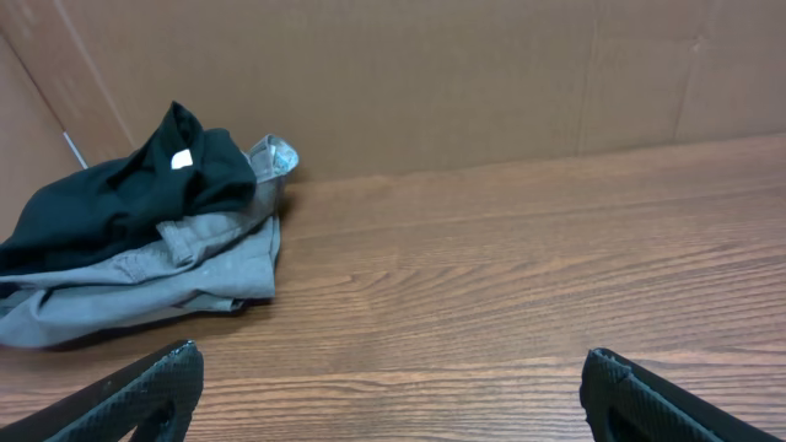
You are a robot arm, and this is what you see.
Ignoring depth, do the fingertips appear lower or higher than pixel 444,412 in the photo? higher
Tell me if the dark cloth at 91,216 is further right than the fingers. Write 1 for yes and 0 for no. 0
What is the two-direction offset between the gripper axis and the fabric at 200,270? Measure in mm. left: 172 mm, down: 120 mm
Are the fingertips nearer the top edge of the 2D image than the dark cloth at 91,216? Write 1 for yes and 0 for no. 0
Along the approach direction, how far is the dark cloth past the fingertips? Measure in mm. 260 mm
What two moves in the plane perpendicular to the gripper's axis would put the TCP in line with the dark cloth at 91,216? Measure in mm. left: 283 mm, down: 84 mm
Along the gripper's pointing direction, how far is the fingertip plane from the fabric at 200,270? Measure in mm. 224 mm
